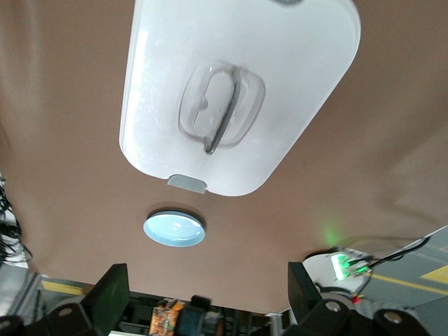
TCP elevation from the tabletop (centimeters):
37.9
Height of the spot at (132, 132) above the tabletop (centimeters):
15.5
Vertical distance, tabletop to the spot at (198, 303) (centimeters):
34.8
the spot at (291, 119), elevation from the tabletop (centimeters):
15.3
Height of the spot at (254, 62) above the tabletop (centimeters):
15.3
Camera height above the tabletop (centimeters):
45.0
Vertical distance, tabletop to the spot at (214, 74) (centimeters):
15.1
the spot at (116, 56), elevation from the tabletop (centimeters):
0.0
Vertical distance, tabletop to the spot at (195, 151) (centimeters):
15.3
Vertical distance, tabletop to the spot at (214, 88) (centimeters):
15.2
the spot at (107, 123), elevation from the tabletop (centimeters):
0.0
